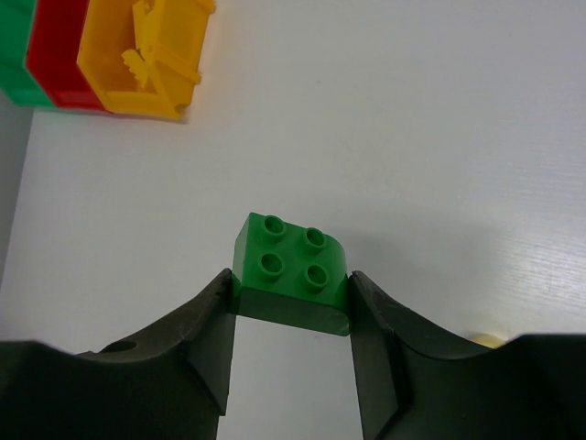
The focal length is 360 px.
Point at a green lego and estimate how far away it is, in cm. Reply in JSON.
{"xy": [289, 279], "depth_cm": 12.2}
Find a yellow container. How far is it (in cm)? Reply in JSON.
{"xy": [149, 68], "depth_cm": 37.1}
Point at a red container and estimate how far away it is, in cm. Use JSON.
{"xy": [59, 18], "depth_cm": 48.9}
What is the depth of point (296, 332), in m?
0.351
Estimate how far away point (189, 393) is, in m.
0.076
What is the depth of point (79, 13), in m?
0.507
